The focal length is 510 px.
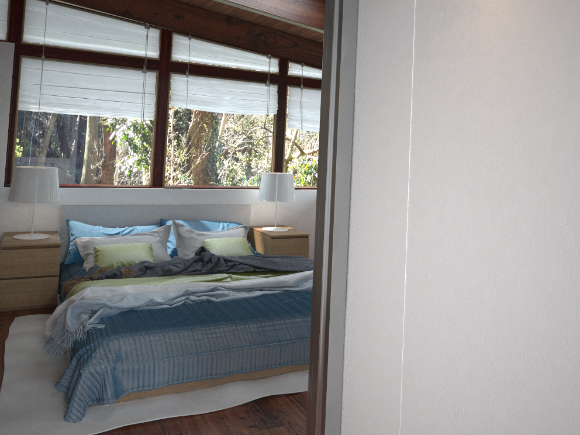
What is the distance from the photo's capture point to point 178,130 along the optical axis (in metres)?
5.27

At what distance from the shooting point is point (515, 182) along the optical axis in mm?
898

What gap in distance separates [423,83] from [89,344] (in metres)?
2.47

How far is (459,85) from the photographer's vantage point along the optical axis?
100 cm

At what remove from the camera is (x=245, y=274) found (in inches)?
162

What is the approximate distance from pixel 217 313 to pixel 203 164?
2.42 meters

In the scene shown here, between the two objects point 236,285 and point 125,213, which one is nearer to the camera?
point 236,285

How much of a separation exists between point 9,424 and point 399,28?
2.54 meters

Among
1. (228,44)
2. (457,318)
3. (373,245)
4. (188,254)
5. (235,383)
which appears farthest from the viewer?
(228,44)

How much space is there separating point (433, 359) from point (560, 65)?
2.08ft

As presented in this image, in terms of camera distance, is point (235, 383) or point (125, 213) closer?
point (235, 383)

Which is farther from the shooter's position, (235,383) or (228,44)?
(228,44)

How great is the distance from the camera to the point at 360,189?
132 centimetres

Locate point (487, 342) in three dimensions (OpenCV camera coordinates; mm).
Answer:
(358, 222, 982)

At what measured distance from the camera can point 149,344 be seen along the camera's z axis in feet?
9.62

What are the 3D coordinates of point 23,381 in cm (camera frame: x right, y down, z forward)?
(-144, 87, 296)

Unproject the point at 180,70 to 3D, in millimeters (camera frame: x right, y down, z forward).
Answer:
(-1153, -1528, 5173)

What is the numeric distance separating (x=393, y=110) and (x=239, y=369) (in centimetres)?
227

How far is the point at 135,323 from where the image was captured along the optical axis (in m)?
3.12

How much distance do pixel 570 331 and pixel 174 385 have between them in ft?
8.10

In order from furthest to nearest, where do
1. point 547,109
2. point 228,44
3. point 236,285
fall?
point 228,44
point 236,285
point 547,109

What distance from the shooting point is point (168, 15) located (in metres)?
5.06

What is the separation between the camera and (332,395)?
1.41m
